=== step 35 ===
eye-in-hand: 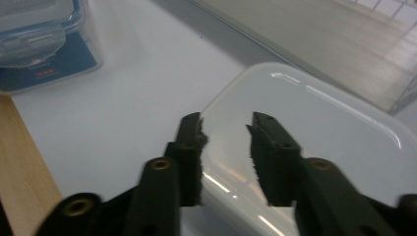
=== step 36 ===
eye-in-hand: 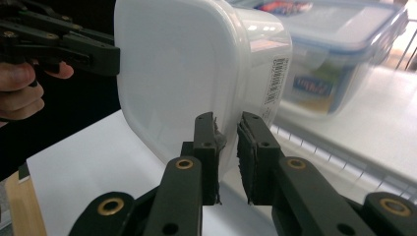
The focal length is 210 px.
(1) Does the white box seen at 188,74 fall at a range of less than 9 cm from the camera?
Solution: no
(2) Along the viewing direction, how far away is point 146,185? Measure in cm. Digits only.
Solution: 39.0
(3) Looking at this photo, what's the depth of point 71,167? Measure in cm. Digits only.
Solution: 44.2
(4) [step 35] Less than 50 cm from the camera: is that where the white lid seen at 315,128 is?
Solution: yes
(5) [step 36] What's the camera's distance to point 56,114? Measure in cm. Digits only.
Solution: 105.4
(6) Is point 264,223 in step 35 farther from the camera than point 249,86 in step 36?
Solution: yes
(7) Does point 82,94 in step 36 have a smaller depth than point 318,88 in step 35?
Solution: no
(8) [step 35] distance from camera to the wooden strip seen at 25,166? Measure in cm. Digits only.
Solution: 19.0
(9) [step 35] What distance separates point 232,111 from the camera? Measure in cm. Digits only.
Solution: 21.7
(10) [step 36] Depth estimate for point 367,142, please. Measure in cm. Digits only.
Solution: 16.4
